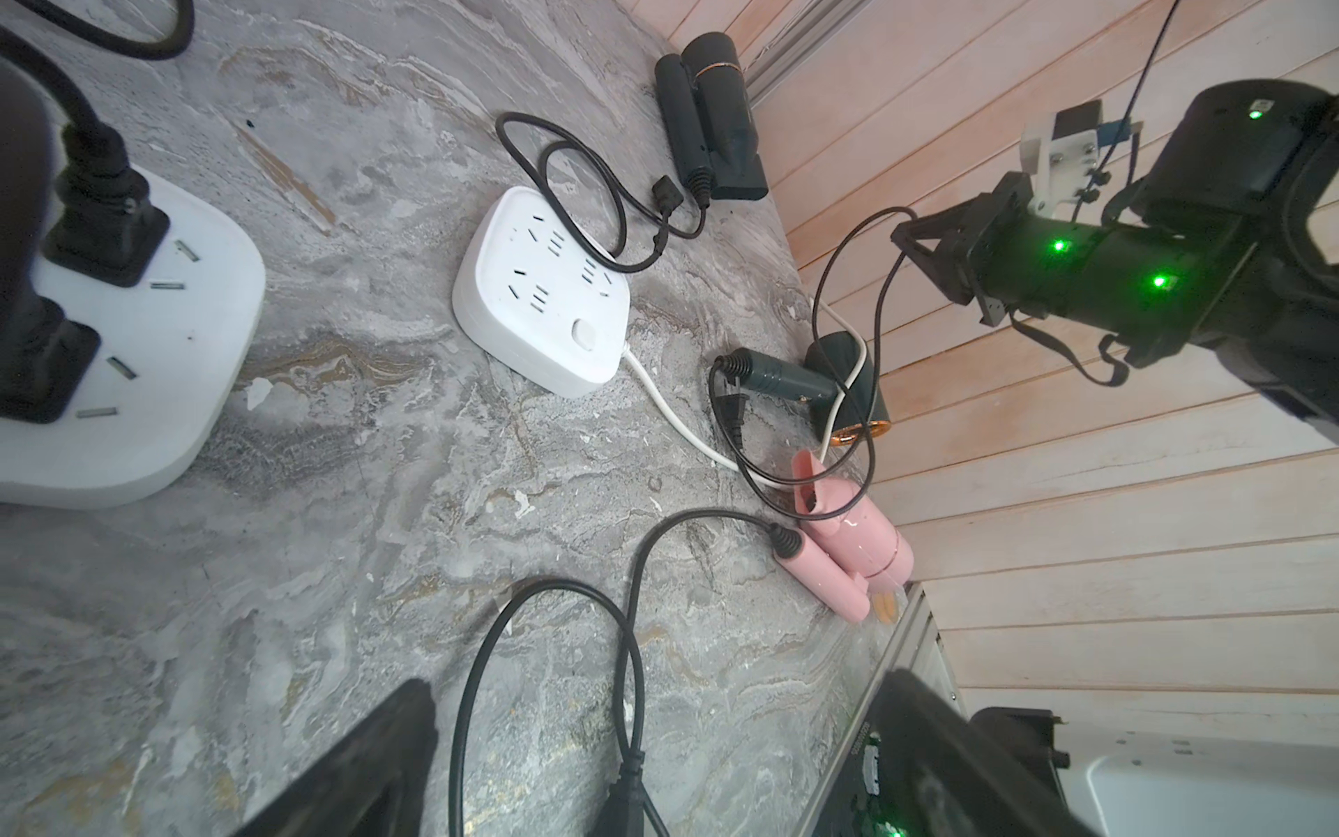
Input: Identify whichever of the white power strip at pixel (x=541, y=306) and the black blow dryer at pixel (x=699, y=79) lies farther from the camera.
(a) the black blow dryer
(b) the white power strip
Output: a
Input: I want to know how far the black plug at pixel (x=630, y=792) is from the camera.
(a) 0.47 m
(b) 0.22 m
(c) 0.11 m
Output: b
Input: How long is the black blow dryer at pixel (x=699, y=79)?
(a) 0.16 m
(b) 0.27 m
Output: a
